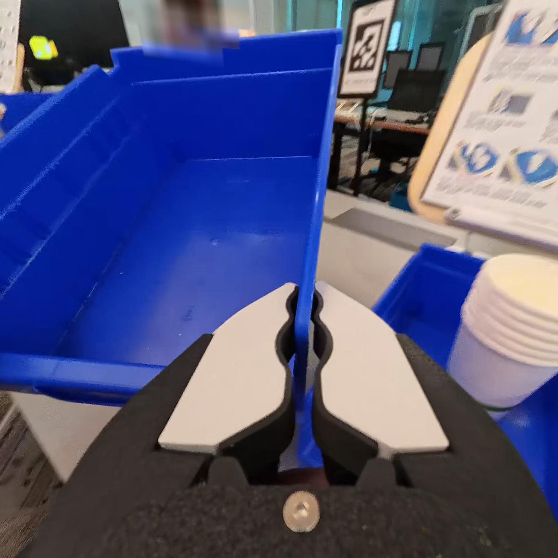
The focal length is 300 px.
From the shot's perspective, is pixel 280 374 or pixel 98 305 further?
pixel 98 305

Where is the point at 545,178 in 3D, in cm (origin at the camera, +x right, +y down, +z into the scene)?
(31.2, -11.5, 32.9)

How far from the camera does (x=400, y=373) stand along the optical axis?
7.6 cm

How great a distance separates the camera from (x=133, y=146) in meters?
0.318

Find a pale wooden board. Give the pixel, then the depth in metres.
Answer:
[455,116], 0.393 metres

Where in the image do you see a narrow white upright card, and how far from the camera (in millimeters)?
(6, 39), 1726 millimeters

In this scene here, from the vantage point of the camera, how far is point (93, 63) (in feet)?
11.219

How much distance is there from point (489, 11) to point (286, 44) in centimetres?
178.9

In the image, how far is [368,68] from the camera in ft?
3.898

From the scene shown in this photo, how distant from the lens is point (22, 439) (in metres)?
0.502

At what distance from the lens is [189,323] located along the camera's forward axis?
8.90 inches

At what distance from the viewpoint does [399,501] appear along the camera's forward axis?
0.045 m

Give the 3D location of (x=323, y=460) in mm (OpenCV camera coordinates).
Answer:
(23, 90, 134)

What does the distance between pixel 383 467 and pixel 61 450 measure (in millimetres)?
332

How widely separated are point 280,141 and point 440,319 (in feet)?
0.979

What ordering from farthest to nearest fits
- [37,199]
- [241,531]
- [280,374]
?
[37,199], [280,374], [241,531]

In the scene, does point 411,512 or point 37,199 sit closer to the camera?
point 411,512

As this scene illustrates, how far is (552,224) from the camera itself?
321 mm

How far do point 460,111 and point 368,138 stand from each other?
2515 millimetres
